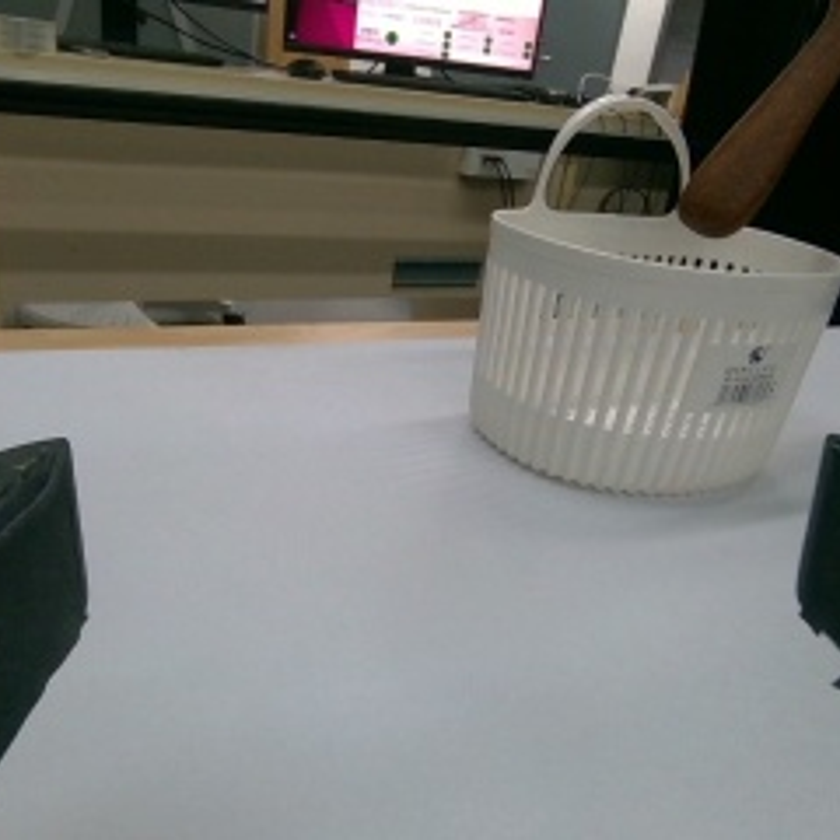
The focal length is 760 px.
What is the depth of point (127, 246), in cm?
140.7
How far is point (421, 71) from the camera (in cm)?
177.8
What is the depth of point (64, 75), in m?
1.200
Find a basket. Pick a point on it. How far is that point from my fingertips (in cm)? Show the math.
Where the fingertips would meet: at (422, 470), depth ≈ 11.4 cm
Basket: at (652, 323), depth ≈ 29.2 cm
Ahead = object depth - fingertip depth = 29.2 - 11.4 = 17.8 cm
Right of the fingertips ≈ 10.4 cm
Down from the fingertips ≈ -4.5 cm
Straight-line distance = √(ahead² + right² + down²) = √(17.8² + 10.4² + (-4.5)²) = 21.1 cm
